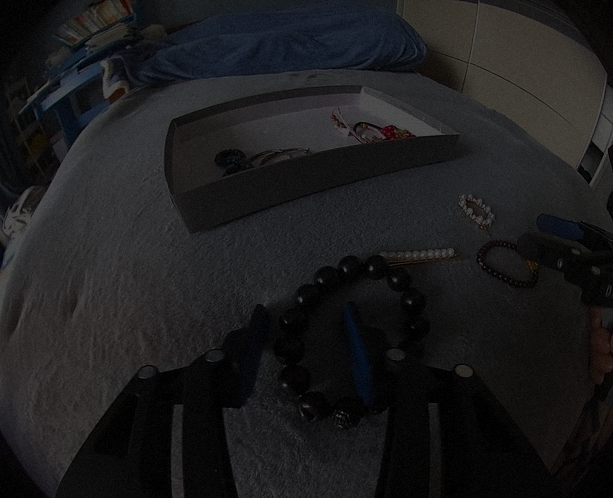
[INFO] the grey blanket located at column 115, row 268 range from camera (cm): 13.1
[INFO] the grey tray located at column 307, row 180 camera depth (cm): 16.2
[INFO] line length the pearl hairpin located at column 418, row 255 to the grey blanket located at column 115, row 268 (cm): 21.1
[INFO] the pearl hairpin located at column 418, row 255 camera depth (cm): 13.7
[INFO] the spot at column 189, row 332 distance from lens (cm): 10.9
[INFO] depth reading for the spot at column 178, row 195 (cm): 12.1
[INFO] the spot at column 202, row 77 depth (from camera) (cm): 63.2
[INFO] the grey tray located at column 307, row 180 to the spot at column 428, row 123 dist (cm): 20.6
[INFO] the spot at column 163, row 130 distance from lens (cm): 29.0
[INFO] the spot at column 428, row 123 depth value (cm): 23.8
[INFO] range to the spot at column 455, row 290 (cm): 12.5
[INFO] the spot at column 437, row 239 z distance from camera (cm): 15.1
